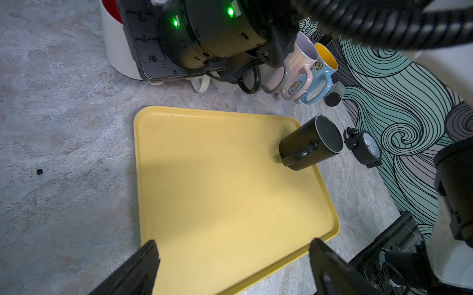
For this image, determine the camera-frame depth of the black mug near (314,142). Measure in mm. Its depth is about 301 mm.
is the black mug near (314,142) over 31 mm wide Yes.
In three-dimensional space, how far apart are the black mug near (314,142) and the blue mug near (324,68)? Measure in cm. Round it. About 22 cm.
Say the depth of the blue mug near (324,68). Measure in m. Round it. 0.41 m, roughly.
